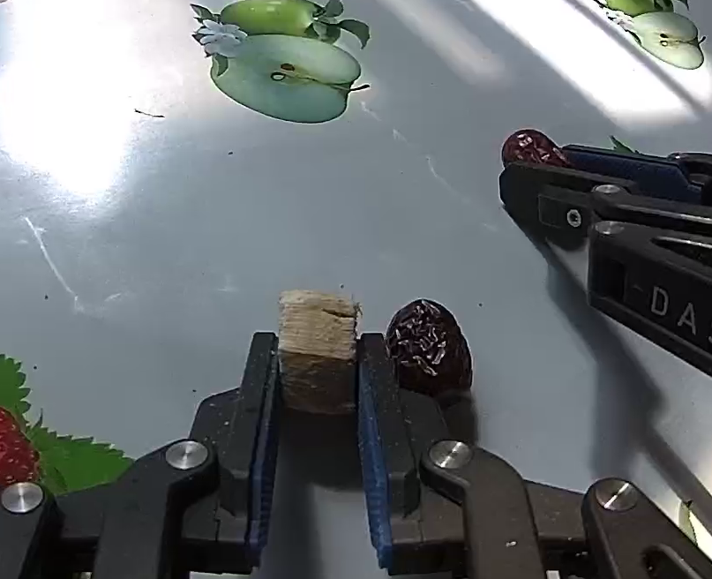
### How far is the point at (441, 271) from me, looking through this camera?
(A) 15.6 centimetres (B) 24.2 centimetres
A

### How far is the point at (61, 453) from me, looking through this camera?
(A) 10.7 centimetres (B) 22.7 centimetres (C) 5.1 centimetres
A

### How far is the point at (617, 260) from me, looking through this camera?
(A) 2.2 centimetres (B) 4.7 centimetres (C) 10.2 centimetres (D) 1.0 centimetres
C

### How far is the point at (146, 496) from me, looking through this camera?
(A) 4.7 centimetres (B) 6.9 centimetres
B

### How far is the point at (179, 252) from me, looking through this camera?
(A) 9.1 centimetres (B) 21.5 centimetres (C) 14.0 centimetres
C

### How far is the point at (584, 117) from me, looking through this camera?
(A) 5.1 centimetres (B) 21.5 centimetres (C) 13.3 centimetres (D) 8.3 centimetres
B

